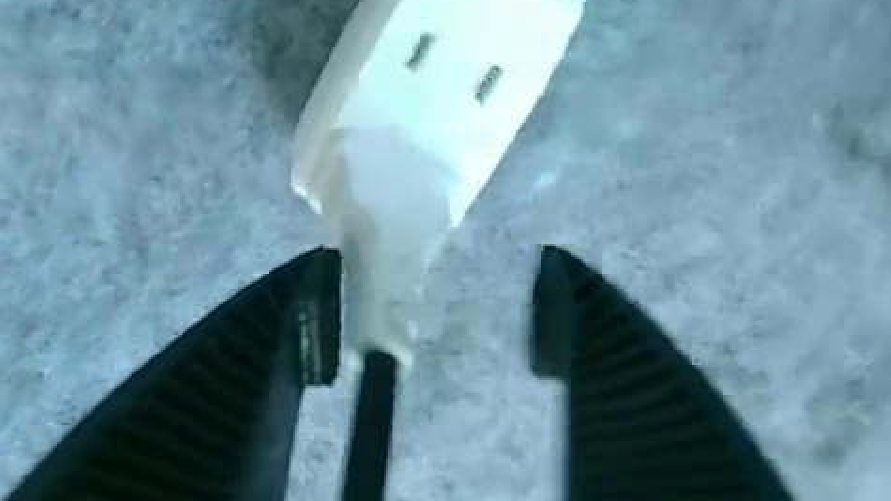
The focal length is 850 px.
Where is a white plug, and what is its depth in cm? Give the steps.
Position in the image: (454, 38)
Edges: (325, 66), (501, 154)
Apparent size = sqrt((501 - 325)**2 + (154 - 66)**2) = 197 px
Real size ~ 3.1 cm
Distance from the camera = focal length * real size / apparent size = 850 * 3.1 / 197 = 13.4 cm
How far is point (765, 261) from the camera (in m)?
0.164
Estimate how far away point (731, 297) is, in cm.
16.7
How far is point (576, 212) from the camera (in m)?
0.158
